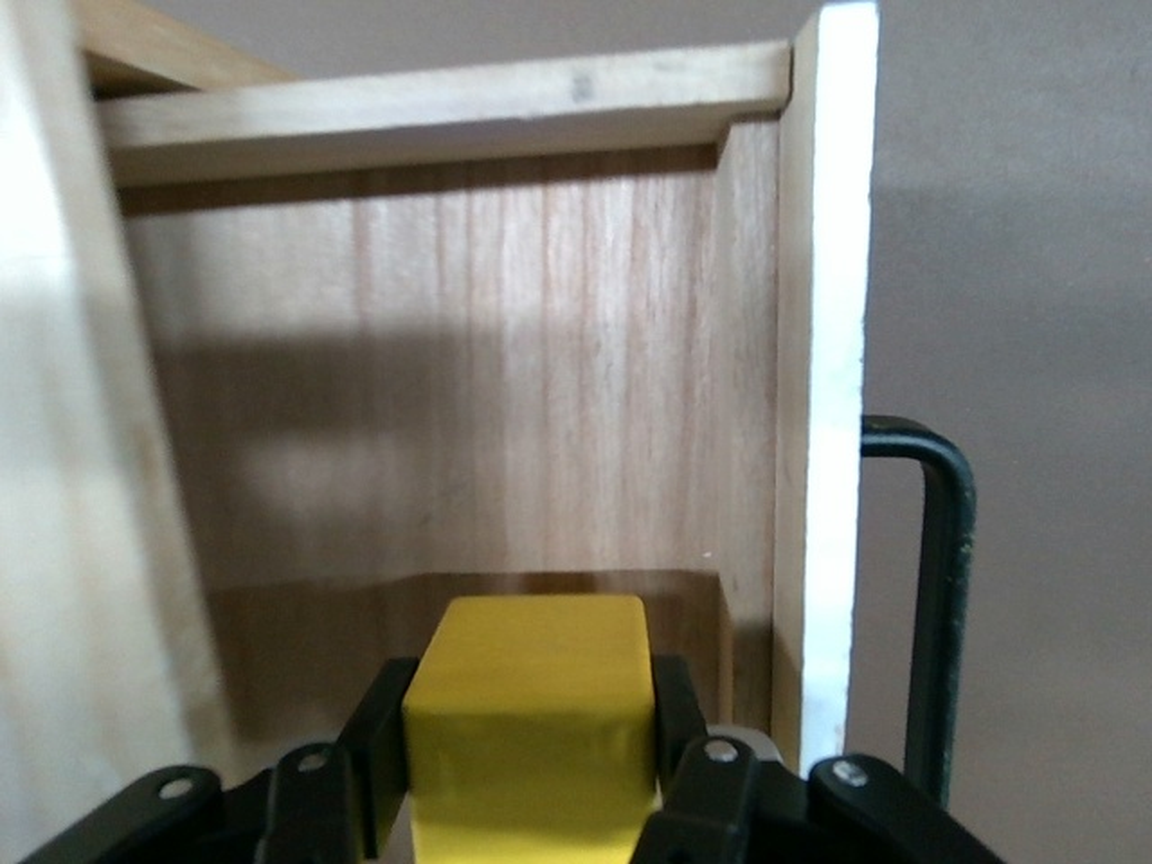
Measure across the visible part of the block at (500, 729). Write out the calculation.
Physical size ≈ 4.2 cm
Edges: (405, 729), (652, 729)
Apparent size = 652 - 405 = 247 px
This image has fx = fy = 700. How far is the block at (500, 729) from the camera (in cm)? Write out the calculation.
Depth = focal length * physical size / apparent size = 700 * 4.2 / 247 = 11.9 cm
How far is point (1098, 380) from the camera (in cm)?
28.3
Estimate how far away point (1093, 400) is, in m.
0.285
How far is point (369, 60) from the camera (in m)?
0.294
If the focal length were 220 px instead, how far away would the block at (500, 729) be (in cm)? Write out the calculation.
Depth = focal length * physical size / apparent size = 220 * 4.2 / 247 = 3.7 cm
